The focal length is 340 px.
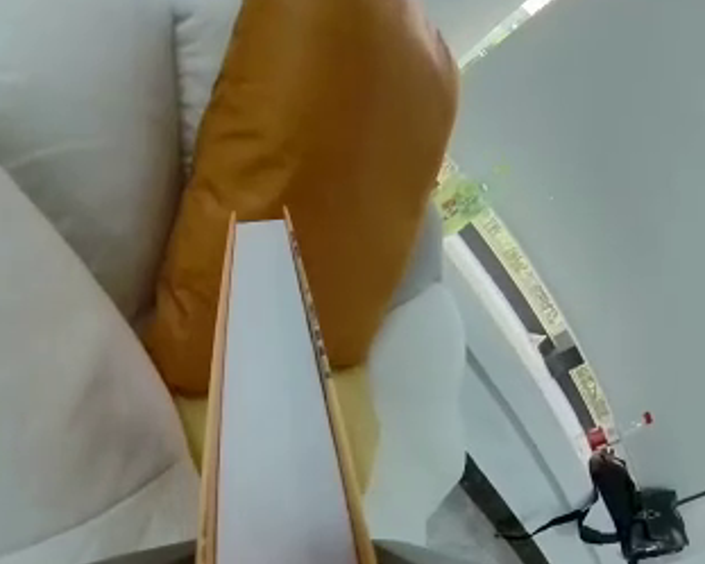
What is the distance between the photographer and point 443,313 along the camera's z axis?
2.247ft

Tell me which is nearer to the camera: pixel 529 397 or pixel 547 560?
pixel 529 397

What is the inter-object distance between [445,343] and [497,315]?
0.233m

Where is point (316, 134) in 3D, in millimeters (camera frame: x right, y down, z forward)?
(-26, -118, 274)

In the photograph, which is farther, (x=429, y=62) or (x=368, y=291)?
(x=368, y=291)

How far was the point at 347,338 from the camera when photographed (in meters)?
0.468

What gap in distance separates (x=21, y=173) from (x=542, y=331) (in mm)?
1182

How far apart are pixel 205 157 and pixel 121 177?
0.236 ft

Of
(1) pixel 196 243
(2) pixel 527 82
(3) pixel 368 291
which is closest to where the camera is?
(1) pixel 196 243

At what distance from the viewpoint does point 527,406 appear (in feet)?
2.661

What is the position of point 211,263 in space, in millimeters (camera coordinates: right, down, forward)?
(-110, -18, 260)

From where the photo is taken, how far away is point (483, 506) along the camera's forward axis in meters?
0.962

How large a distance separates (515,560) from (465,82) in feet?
5.002

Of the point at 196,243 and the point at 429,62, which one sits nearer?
the point at 196,243

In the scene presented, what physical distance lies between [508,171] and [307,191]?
73.3cm

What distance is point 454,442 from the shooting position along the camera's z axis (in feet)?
1.864

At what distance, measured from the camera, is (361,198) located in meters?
0.349

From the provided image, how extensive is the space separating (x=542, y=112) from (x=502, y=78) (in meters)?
0.122

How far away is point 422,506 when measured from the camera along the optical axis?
0.476 metres

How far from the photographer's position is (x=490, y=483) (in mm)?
925

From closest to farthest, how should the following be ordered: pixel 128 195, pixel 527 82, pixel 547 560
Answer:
pixel 128 195 < pixel 527 82 < pixel 547 560

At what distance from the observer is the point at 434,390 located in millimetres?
597

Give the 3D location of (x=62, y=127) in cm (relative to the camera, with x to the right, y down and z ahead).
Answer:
(-16.4, -10.3, 16.0)
